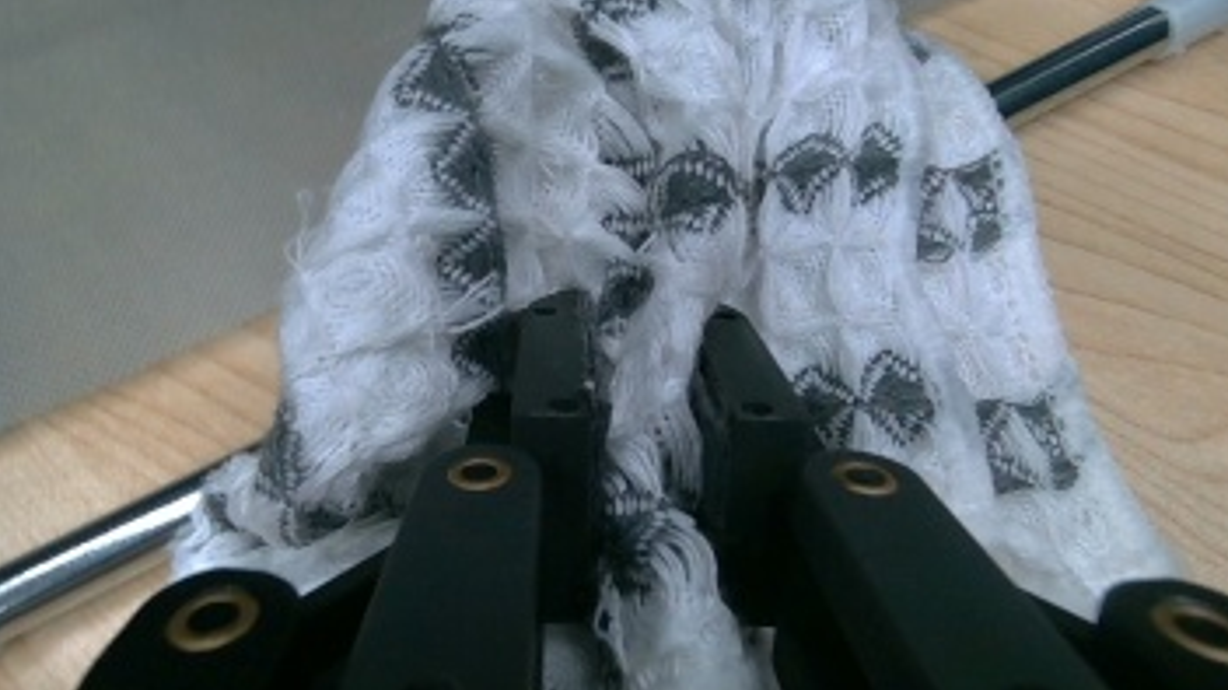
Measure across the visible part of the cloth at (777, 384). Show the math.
Real span ≈ 11.1 cm
Opposite edges: (343, 175), (1166, 572)
Span in pixels = √((1166 - 343)² + (572 - 175)²) = 914 px
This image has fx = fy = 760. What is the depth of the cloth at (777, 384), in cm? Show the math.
Depth = focal length · real span / span in pixels = 760 · 11.1 / 914 = 9.2 cm
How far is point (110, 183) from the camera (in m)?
0.140
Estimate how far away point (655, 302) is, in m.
0.096
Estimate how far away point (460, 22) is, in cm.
10.4
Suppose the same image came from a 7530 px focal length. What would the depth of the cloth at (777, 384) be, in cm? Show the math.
Depth = focal length · real span / span in pixels = 7530 · 11.1 / 914 = 91.4 cm
